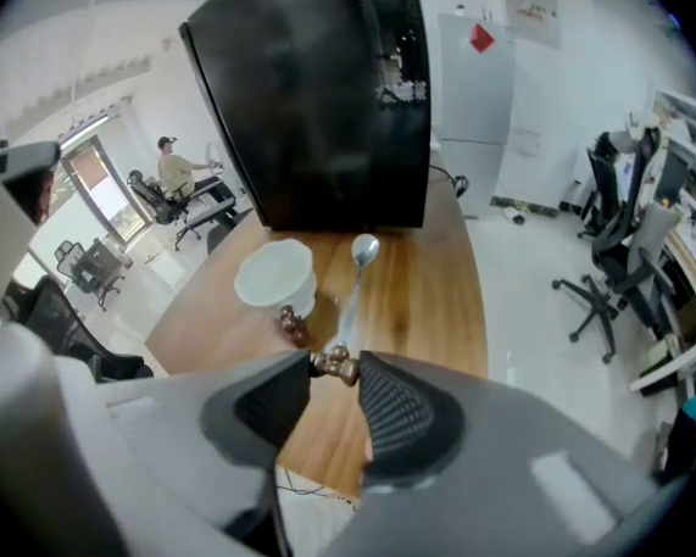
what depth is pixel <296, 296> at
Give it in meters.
around 0.202 m
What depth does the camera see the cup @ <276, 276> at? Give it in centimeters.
around 25.6 cm
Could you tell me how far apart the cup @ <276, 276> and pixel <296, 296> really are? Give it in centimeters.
around 7.6 cm
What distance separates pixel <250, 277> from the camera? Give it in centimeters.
around 22.5 cm
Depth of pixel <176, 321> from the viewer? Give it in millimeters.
around 287 mm
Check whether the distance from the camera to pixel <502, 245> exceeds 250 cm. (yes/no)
no
